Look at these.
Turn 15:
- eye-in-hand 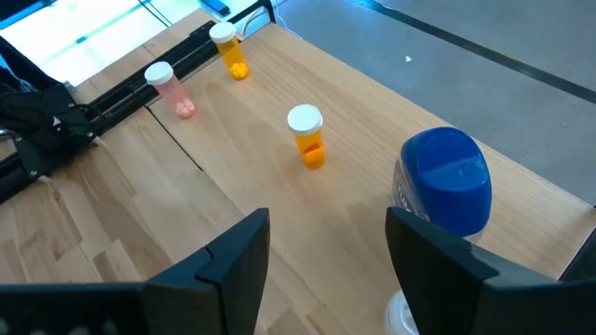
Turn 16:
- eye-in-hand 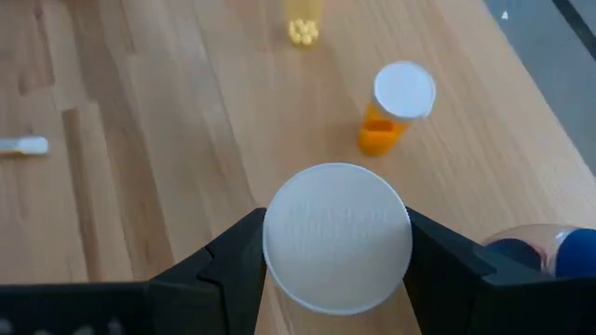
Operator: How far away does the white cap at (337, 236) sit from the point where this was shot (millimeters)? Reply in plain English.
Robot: The z-distance from the camera to the white cap at (337, 236) is 90 mm.
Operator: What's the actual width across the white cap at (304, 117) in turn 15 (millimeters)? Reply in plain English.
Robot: The width across the white cap at (304, 117) in turn 15 works out to 27 mm.
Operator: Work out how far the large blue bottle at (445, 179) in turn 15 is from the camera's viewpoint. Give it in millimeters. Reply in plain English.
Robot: The depth of the large blue bottle at (445, 179) in turn 15 is 159 mm.
